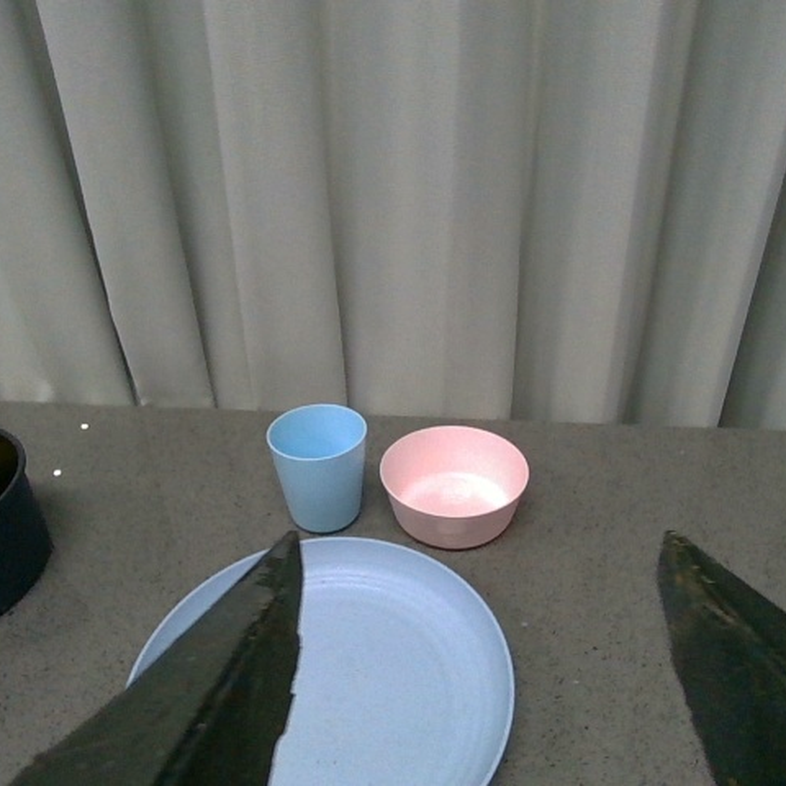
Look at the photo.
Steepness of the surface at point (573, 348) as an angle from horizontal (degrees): 88
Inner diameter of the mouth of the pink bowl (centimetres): 11.5
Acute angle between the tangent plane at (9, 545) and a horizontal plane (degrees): 89
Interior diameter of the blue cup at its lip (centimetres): 7.4
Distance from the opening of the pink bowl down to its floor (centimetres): 4.2
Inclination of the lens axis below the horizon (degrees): 30
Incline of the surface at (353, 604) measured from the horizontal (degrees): 2
